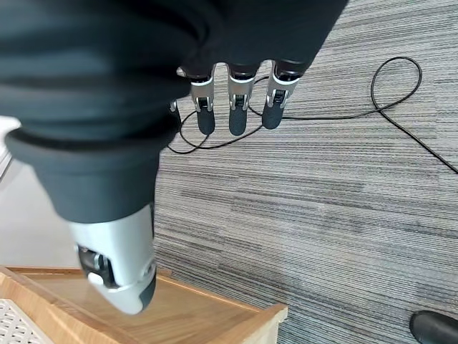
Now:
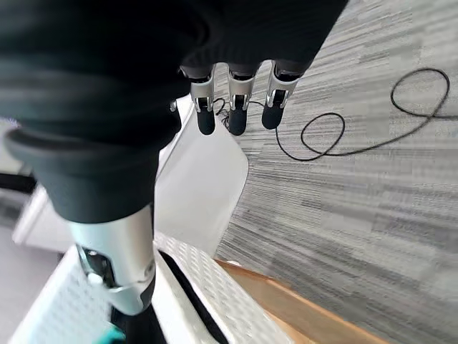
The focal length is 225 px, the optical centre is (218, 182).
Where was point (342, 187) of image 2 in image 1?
[211, 176]
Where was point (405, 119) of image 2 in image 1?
[253, 116]
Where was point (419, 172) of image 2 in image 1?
[261, 161]
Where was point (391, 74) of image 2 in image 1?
hidden
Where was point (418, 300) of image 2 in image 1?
[260, 262]
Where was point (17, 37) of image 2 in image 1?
on the gripper
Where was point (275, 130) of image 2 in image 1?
hidden
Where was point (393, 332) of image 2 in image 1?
[245, 290]
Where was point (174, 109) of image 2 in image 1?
on the gripper
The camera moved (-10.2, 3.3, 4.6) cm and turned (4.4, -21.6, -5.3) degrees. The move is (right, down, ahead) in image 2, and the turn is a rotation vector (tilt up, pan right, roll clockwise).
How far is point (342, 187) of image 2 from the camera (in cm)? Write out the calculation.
In image 1: (211, 176)
Lens distortion: small
With the camera's turn undone = (211, 176) rotated by (-4.4, 21.6, 5.3) degrees = (299, 197)
Shift in x = 299 - 342 = -43 px
Pixels from centre = 299 - 218 = 81 px
Depth = (focal length · move right - pixels from centre · move ahead) / shift = (225 · (-10.2) - 81 · 4.6) / (-43) = (-2295 - 372.6) / (-43) = -2667.6 / (-43) = 62.0 cm
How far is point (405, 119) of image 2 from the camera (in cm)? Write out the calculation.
In image 1: (253, 116)
Lens distortion: small
With the camera's turn undone = (253, 116) rotated by (-4.4, 21.6, 5.3) degrees = (355, 134)
Shift in x = 355 - 405 = -50 px
Pixels from centre = 355 - 218 = 137 px
Depth = (focal length · move right - pixels from centre · move ahead) / shift = (225 · (-10.2) - 137 · 4.6) / (-50) = (-2295 - 630.2) / (-50) = -2925.2 / (-50) = 58.5 cm
